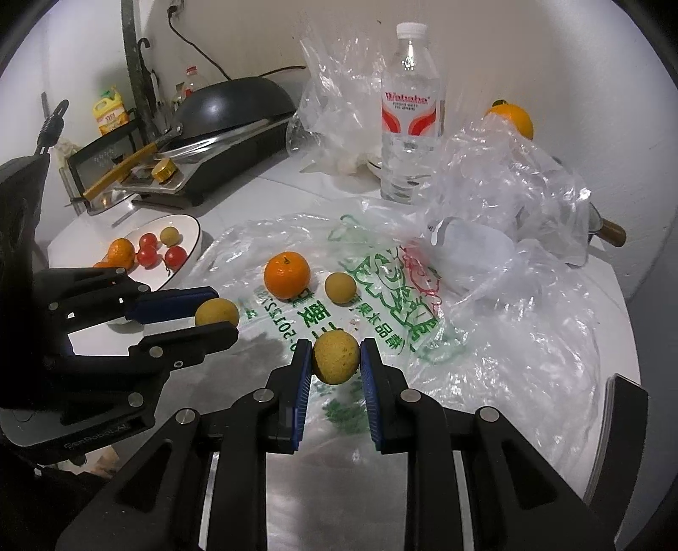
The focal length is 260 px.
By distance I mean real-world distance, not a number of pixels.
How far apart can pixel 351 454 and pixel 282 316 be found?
0.405 ft

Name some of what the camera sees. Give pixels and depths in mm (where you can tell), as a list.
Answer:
- water bottle (410, 115)
- white plate (193, 237): 270 mm
- orange (511, 119)

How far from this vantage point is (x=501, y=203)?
0.159 m

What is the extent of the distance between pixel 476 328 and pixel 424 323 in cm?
4.6

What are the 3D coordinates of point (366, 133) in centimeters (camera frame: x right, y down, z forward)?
(3.9, -17.9, 28.8)

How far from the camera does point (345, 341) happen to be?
115mm

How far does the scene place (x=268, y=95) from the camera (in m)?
0.430

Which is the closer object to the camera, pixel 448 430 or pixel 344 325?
pixel 448 430

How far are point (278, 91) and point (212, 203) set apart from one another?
30.1cm

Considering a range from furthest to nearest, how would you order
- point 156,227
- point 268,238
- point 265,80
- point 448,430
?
1. point 265,80
2. point 156,227
3. point 268,238
4. point 448,430

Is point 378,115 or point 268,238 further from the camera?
point 378,115

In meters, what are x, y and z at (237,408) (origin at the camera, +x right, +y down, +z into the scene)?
(-0.031, 0.042, 0.071)

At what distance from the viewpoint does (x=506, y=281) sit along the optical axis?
0.506ft

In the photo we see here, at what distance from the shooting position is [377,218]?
20.4cm

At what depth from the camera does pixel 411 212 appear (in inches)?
7.56

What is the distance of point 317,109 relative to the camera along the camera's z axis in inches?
11.20

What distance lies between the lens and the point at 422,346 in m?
0.181

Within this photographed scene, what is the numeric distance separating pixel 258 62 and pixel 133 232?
0.587 meters
